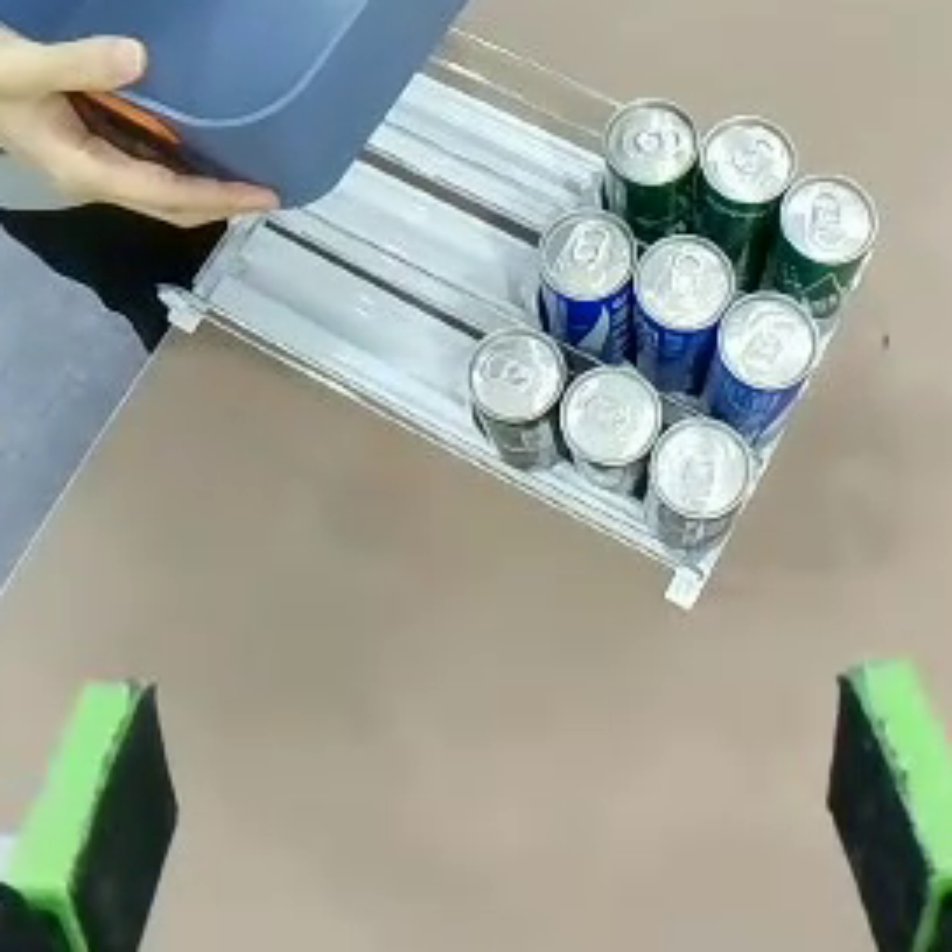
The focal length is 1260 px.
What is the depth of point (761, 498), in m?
0.737
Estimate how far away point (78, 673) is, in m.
0.732
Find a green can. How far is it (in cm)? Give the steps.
Position in the image: (827, 222)
Opposite edges: (777, 222), (861, 264)
Span in the image = sqrt((861 - 777)^2 + (264 - 222)^2) = 94 px
Actual span ≈ 5.0 cm
Depth = focal length * actual span / span in the image = 1260 * 5.0 / 94 = 67.0 cm
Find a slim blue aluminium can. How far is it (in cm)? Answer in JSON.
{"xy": [687, 278], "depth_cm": 63.7}
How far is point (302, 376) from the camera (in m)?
0.788
